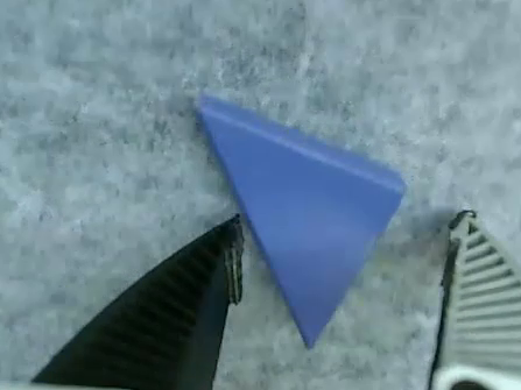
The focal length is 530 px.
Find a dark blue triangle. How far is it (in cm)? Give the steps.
Position in the image: (318, 203)
Edge pixels: (250, 224), (377, 164)
Span in pixels = √((377 - 250)² + (224 - 164)²) = 140 px
True span ≈ 3.0 cm
Distance = focal length × true span / span in pixels = 530 × 3.0 / 140 = 11.4 cm
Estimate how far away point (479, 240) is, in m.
0.110
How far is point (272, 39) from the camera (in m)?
0.104
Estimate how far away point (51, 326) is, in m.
0.135
